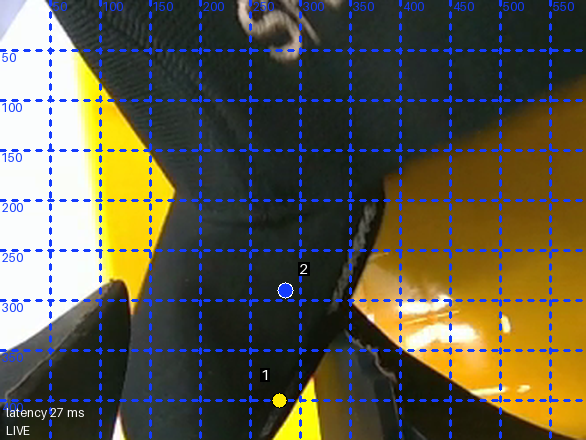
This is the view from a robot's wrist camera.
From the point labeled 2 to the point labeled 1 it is 2.1 cm.
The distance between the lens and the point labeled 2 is 13.4 cm.
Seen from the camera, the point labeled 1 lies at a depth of 13.4 cm.
